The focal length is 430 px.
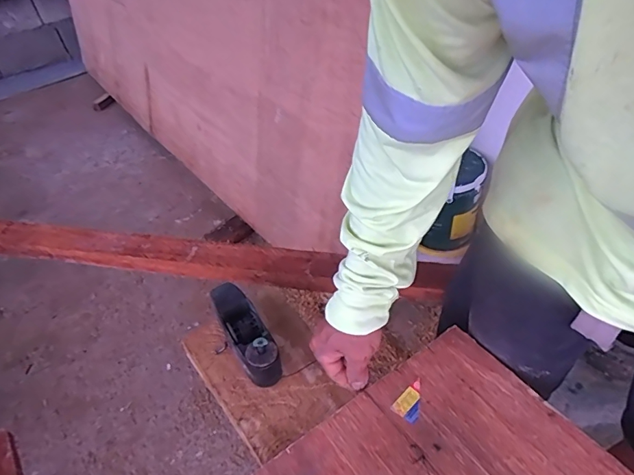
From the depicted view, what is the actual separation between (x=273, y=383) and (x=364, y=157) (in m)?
0.292

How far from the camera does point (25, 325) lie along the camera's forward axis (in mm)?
1278

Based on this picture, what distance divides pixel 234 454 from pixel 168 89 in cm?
136.6

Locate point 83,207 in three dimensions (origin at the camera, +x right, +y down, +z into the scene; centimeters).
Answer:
(-87.8, -11.2, 162.9)

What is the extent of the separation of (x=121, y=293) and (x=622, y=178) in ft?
4.423

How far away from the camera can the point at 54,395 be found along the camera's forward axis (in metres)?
1.092

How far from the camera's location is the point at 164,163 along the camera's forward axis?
6.229ft

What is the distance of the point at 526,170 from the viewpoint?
0.429 metres

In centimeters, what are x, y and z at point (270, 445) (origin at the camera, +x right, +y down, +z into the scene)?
(-5.1, 22.7, 47.1)

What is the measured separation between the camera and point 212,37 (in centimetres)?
131.5

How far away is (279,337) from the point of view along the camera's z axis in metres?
0.570

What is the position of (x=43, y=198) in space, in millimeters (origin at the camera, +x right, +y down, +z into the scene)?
(-1105, -159, 1747)

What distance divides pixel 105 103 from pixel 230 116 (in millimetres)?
1341

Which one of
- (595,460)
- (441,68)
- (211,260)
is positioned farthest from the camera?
(211,260)

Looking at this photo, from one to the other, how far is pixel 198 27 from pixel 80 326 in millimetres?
986

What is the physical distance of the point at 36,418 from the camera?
1046 mm

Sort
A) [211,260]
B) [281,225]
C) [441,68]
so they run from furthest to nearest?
1. [281,225]
2. [211,260]
3. [441,68]

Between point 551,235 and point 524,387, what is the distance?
183 millimetres

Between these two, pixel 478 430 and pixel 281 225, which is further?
pixel 281 225

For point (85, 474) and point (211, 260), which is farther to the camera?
point (85, 474)

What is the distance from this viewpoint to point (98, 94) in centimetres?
238.7

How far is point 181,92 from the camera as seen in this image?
160.7 cm
